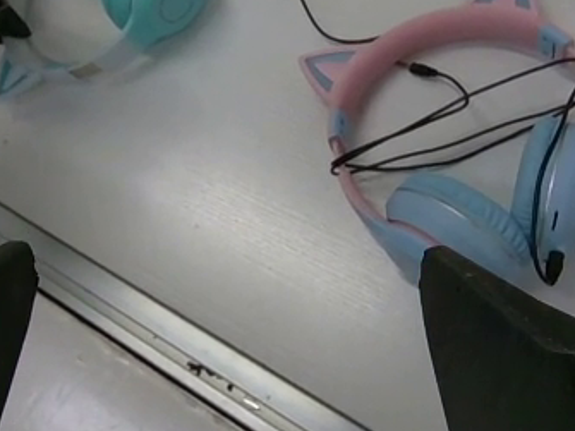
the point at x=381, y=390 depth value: 44.1 cm
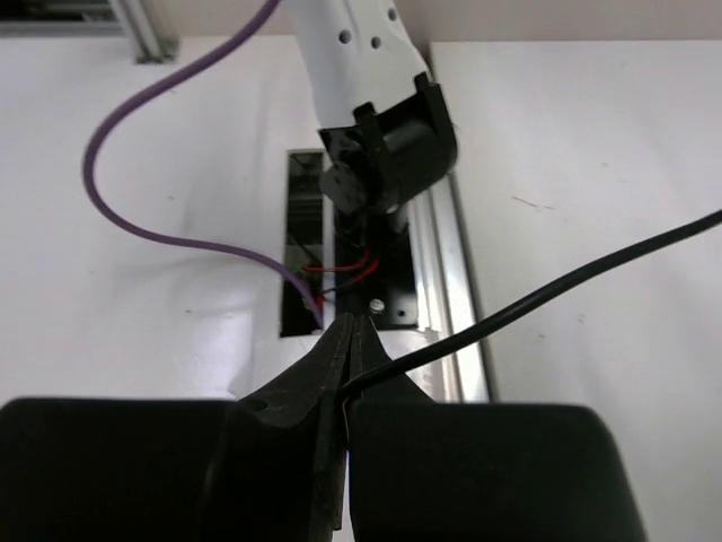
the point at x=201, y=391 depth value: 33.6 cm
